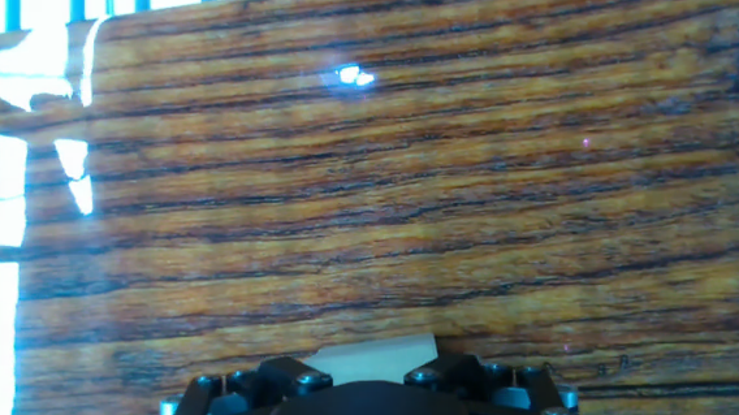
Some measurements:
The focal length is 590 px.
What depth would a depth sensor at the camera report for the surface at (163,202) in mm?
335 millimeters.
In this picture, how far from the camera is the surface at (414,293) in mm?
319 millimeters.
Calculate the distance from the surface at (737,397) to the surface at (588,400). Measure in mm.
75 millimeters.
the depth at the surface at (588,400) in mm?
306 millimeters.
